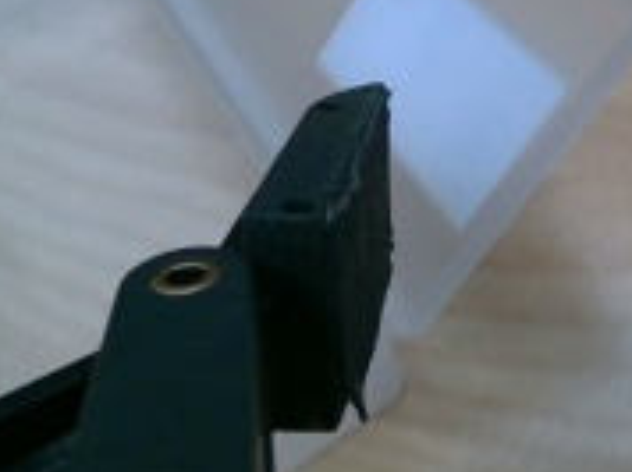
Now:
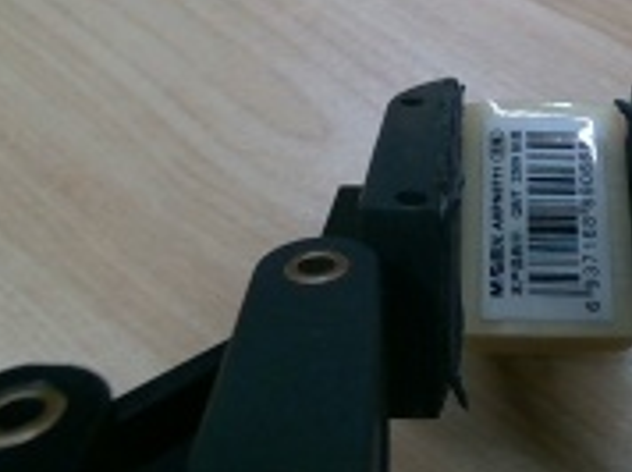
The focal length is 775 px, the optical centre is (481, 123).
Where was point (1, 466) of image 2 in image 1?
on the gripper
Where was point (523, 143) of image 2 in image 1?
out of view
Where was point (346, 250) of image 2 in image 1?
on the gripper
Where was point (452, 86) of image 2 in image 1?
on the gripper
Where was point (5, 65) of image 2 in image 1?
out of view
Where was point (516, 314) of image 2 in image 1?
out of view
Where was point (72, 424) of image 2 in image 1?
on the gripper
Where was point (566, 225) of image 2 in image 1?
out of view
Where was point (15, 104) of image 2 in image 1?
out of view
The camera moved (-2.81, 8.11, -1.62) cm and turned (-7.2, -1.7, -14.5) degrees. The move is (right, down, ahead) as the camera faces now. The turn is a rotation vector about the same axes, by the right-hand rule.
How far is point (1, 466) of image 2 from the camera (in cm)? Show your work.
In image 1: it moves with the camera, so can't triangulate
Depth ≈ 5.2 cm
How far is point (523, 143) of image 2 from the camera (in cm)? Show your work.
In image 1: out of view, so can't triangulate
Depth ≈ 9.9 cm
